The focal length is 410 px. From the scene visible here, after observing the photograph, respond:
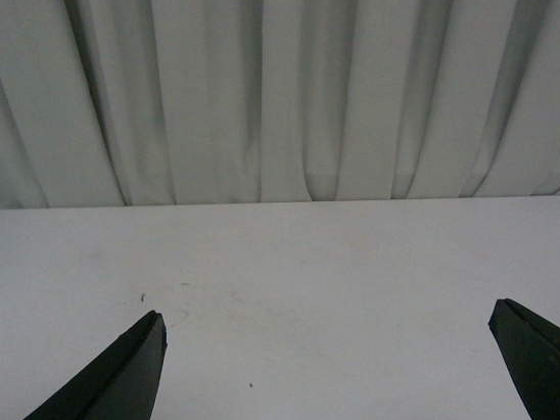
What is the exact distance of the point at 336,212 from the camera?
2.126 ft

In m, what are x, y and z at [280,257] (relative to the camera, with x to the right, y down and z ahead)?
(0.001, 0.065, 0.557)

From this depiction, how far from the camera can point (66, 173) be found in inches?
23.22

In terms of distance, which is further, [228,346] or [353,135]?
[353,135]

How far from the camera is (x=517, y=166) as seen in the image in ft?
2.03

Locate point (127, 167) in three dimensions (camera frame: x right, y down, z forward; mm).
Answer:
(-222, -62, 590)

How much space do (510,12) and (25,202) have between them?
727 millimetres

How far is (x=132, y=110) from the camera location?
548 mm

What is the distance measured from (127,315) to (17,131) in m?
0.31

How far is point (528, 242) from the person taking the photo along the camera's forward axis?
579 mm

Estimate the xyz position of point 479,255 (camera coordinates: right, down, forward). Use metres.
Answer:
(0.275, 0.064, 0.558)

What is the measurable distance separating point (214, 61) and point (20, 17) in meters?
0.22

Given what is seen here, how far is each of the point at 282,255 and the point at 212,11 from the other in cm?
31.7

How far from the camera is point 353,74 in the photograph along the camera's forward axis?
0.52 meters

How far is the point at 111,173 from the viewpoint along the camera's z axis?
1.972ft

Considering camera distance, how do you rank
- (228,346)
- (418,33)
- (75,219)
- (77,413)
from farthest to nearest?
(75,219) > (418,33) > (228,346) > (77,413)

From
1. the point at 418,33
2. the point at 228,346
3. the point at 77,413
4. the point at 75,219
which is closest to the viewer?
the point at 77,413

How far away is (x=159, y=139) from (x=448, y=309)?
1.452 feet

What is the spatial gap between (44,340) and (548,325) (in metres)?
0.49

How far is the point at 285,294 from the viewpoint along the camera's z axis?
1.636 feet

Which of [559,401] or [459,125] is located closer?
[559,401]

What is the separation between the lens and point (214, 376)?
0.39 m

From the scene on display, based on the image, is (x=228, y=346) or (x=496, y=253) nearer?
(x=228, y=346)
